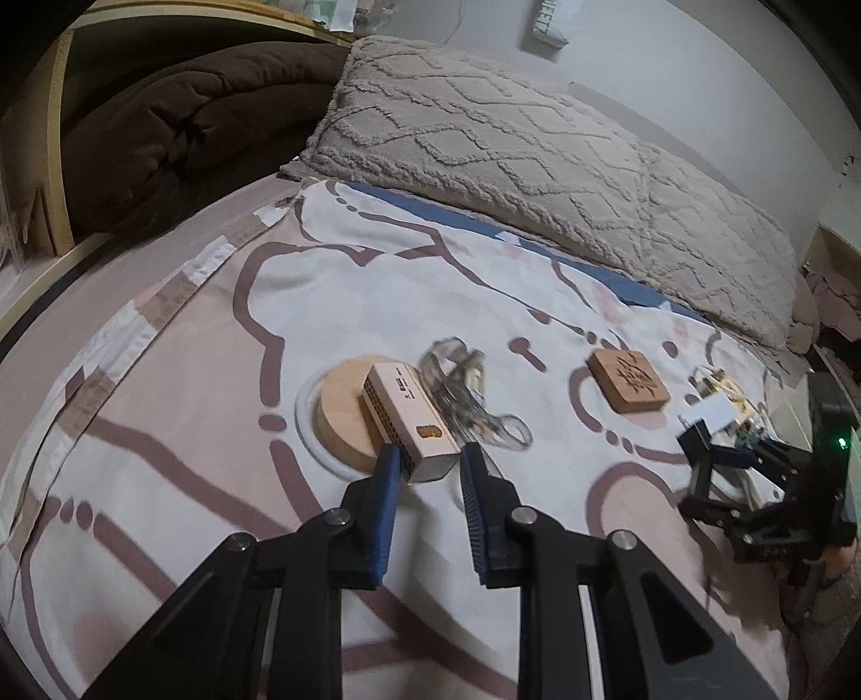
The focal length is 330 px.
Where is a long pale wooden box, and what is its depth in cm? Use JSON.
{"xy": [410, 419], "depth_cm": 12.7}
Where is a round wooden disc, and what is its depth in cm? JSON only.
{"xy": [343, 414], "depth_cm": 14.9}
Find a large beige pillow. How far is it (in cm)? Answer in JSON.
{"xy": [537, 161], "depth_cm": 45.6}
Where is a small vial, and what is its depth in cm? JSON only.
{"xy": [474, 377], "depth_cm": 21.3}
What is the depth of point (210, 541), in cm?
9.2
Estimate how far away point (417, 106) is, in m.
0.415
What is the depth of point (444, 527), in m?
0.135
